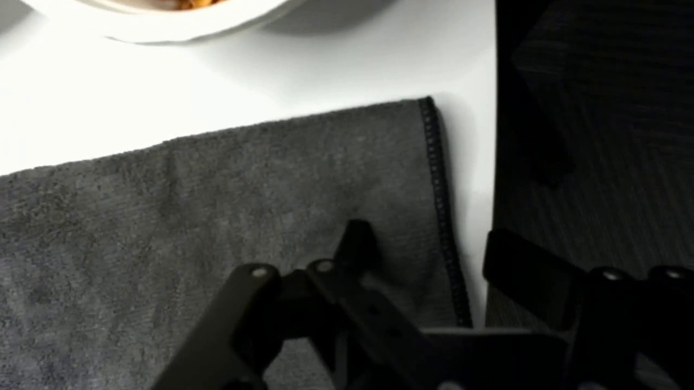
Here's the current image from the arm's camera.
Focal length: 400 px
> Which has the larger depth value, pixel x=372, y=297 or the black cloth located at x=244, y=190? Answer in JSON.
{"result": "black cloth located at x=244, y=190"}
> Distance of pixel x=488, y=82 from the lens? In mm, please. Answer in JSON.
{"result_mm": 163}
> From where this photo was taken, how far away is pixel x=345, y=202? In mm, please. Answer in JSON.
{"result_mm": 173}
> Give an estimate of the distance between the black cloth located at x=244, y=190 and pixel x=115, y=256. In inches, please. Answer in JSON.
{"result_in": 2.8}
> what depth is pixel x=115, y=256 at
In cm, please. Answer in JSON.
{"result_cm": 18.5}
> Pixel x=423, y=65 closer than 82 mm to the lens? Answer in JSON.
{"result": false}
